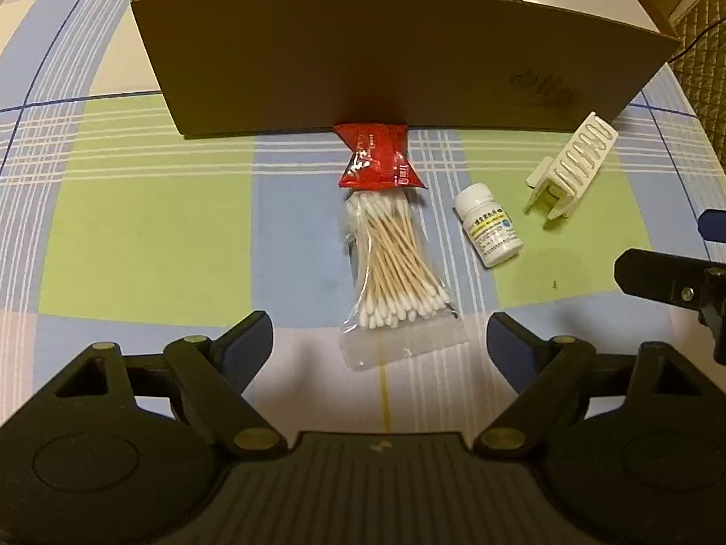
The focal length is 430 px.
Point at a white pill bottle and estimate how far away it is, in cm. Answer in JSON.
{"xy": [487, 225], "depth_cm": 24.4}
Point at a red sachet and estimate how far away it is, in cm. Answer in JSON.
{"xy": [377, 156], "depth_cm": 24.8}
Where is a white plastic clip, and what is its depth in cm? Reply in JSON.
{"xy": [572, 165], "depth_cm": 25.0}
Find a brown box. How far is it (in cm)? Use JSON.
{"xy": [391, 65], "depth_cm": 23.1}
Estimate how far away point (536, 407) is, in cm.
6.9
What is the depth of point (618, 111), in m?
0.30
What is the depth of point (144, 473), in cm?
4.7
